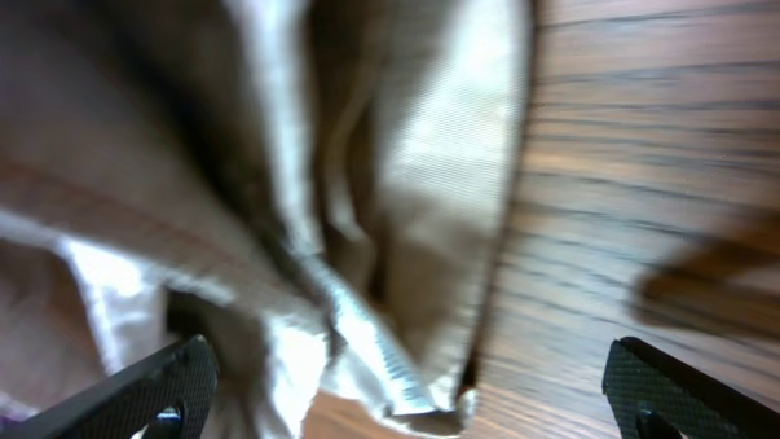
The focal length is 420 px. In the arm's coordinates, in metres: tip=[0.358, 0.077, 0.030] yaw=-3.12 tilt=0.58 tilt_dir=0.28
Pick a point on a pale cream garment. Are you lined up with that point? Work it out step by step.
Pale cream garment: pixel (360, 211)
Going straight down, the gripper lands at: (480, 266)
Error right in the picture: about -0.036 m
Error up in the picture: about 0.011 m
Picture right, in the arm's axes = (cos(yaw), sin(yaw)) = (cos(-3.12), sin(-3.12)) = (-1.000, -0.022)
Picture up, in the arm's axes = (-sin(yaw), cos(yaw)) = (0.022, -1.000)
Move = error right * picture right + error up * picture up = -0.036 * (-1.000, -0.022) + 0.011 * (0.022, -1.000) = (0.036, -0.010) m
Target = tip + move = (0.358, 0.077) + (0.036, -0.010) = (0.394, 0.067) m
Distance to move = sqrt(0.036^2 + (-0.010)^2) = 0.037 m
Lined up (within 0.02 m)? 0.037 >= 0.02, so no
